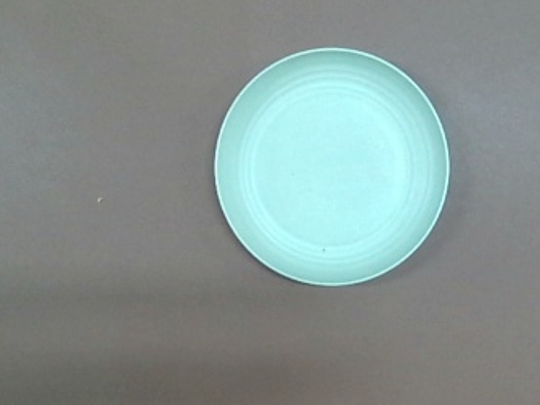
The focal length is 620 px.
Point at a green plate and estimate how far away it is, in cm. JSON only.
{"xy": [333, 156], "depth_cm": 61.2}
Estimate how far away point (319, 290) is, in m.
0.634
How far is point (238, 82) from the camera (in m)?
0.607
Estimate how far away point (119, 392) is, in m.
0.654
